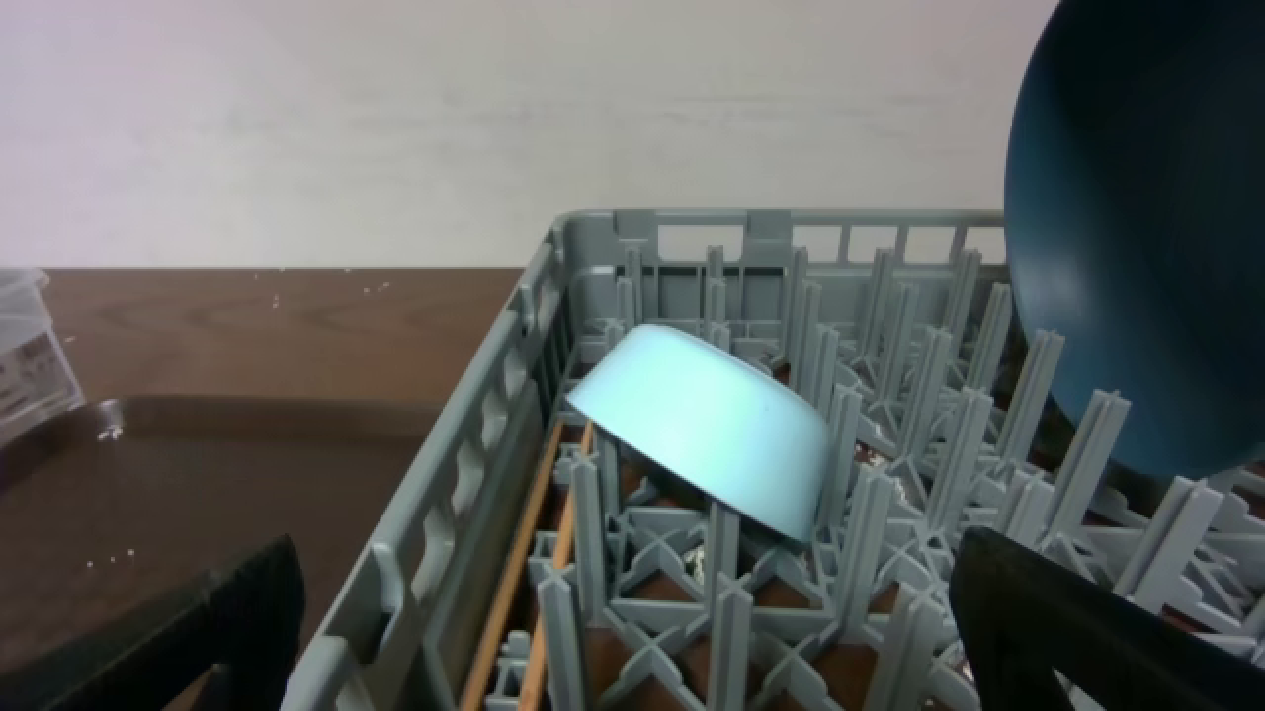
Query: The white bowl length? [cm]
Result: around 9.9 centimetres
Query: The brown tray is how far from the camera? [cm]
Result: 36.8 centimetres from the camera.
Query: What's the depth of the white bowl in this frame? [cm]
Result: 23.6 centimetres, roughly.
